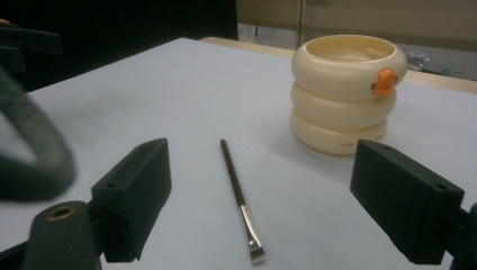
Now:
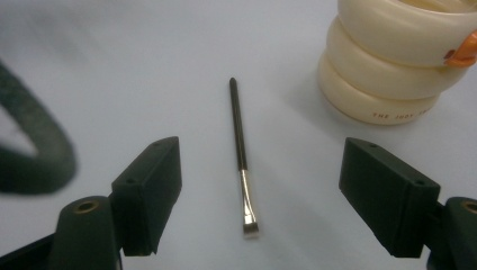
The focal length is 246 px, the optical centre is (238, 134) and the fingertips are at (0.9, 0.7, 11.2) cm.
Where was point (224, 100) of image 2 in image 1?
[217, 156]
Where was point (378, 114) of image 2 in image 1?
[344, 143]
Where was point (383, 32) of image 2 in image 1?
[326, 80]
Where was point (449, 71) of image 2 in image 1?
[382, 101]
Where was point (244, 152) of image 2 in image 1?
[241, 192]
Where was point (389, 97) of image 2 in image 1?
[349, 128]
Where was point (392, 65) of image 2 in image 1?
[342, 103]
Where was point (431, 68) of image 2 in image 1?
[368, 100]
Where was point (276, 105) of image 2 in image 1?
[263, 154]
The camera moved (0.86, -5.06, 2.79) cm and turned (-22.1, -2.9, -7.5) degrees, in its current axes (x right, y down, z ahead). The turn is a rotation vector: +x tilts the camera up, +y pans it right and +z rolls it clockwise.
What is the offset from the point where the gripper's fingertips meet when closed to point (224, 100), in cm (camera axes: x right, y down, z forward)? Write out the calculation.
Match in image 1: (217, 156)
Lens distortion: small
With the camera's turn undone = (217, 156) rotated by (22.1, 2.9, 7.5) degrees = (233, 57)
Parallax in y = 57 - 100 = -43 px
Pixels from centre = 57 - 134 = -77 px
Depth = (focal length * move down - pixels from centre * move ahead) / parallax = (246 * (-5.06) - (-77) * 2.79) / (-43) = (-1244.76 - (-214.83)) / (-43) = -1029.93 / (-43) = 24.0 cm
Right of the camera = (x - centre x) * depth / focal length = (224 - 238) * 24.0 / 246 = -1.4 cm
Down from the camera = (y - centre y) * depth / focal length = (100 - 134) * 24.0 / 246 = -3.3 cm
Offset = (right, down, depth) - fingertips = (-1.4, -3.3, 24.0) - (0.9, 0.7, 11.2) = (-2.3, -4.0, 12.8) cm
Between the fingers? no
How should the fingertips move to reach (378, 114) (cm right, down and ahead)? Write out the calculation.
Match in image 1: (344, 143)
Lens distortion: small
With the camera's turn undone = (344, 143) rotated by (22.1, 2.9, 7.5) degrees = (370, 60)
Parallax in y = 60 - 114 = -54 px
Pixels from centre = 60 - 134 = -74 px
Depth = (focal length * move down - pixels from centre * move ahead) / parallax = (246 * (-5.06) - (-74) * 2.79) / (-54) = (-1244.76 - (-206.46)) / (-54) = -1038.3 / (-54) = 19.2 cm
Right of the camera = (x - centre x) * depth / focal length = (378 - 238) * 19.2 / 246 = 10.9 cm
Down from the camera = (y - centre y) * depth / focal length = (114 - 134) * 19.2 / 246 = -1.6 cm
Offset = (right, down, depth) - fingertips = (10.9, -1.6, 19.2) - (0.9, 0.7, 11.2) = (10.0, -2.3, 8.0) cm
Between the fingers? no
